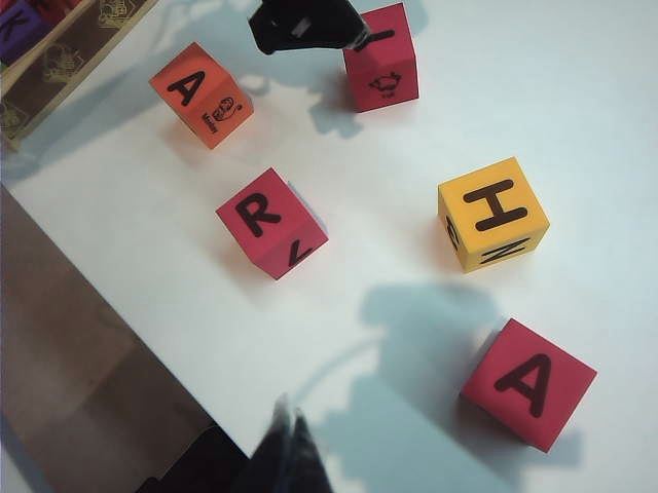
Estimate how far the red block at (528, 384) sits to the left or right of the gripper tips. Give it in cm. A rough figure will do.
Right by 11 centimetres
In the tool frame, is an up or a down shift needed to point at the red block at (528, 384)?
Down
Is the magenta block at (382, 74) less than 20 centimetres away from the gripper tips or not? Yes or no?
No
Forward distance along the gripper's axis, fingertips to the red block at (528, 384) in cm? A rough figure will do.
12 centimetres
